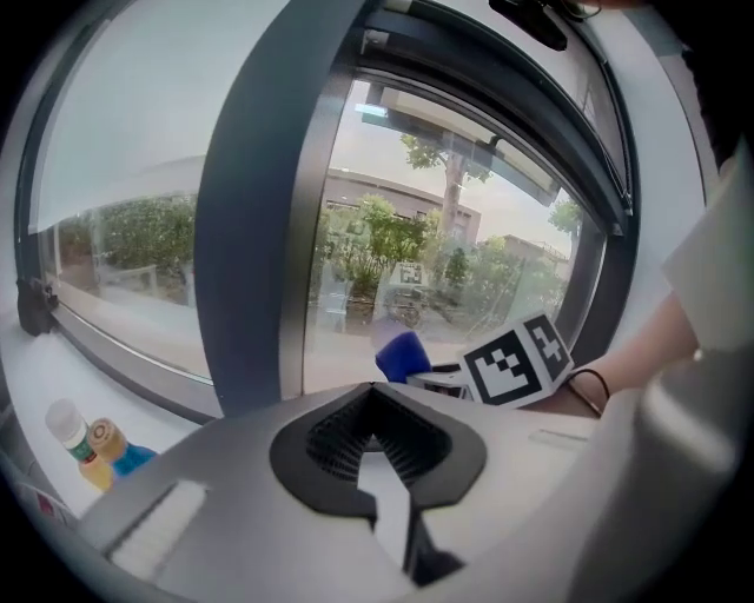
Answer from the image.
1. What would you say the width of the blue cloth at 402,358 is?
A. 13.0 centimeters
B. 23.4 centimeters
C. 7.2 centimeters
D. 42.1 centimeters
C.
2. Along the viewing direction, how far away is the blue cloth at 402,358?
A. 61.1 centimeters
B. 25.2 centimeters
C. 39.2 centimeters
B.
